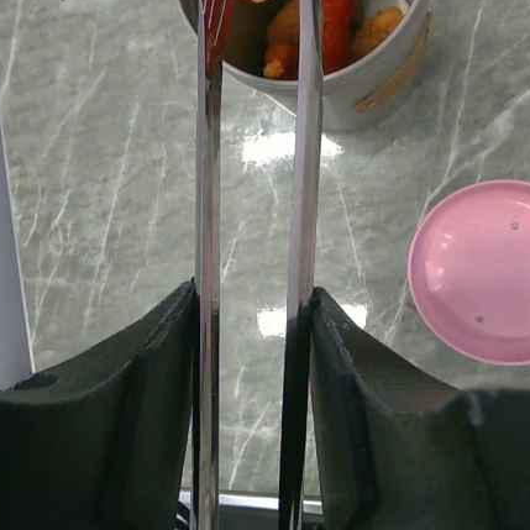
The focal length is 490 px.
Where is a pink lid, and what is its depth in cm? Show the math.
Pixel: (508, 267)
Endpoints: (508, 180), (508, 363)
Apparent size = 363 - 180 = 183 px
Real size ~ 11.1 cm
Distance from the camera = focal length * real size / apparent size = 490 * 11.1 / 183 = 29.7 cm
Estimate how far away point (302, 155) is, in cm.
13.3
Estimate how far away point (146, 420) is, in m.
0.085
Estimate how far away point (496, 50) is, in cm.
30.9
